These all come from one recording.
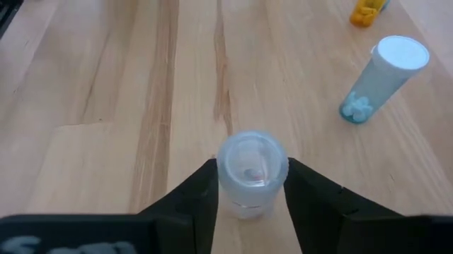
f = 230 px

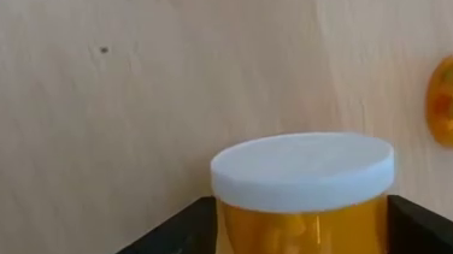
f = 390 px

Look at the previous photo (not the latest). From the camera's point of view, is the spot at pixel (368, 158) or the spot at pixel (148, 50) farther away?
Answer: the spot at pixel (148, 50)
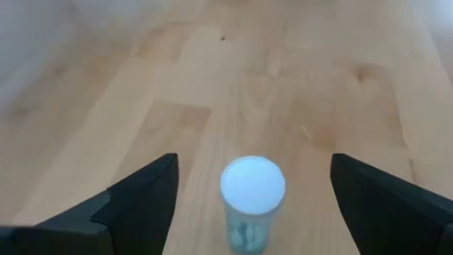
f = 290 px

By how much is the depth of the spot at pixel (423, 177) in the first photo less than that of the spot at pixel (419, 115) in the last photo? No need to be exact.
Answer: 62 millimetres
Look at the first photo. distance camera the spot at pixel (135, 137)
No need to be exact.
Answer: 174 millimetres
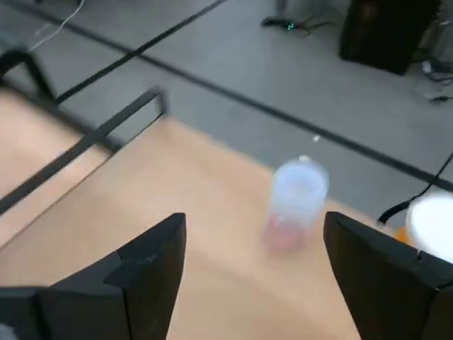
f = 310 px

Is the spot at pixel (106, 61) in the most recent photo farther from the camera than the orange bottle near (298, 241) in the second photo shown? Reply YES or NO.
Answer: YES
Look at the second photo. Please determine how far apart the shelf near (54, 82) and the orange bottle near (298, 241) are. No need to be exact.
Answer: 68 millimetres
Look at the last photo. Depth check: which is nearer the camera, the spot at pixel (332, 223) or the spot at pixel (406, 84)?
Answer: the spot at pixel (332, 223)
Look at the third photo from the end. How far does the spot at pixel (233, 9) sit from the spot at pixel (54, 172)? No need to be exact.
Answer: 64 millimetres
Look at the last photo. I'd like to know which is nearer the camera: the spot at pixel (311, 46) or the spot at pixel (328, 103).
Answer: the spot at pixel (328, 103)
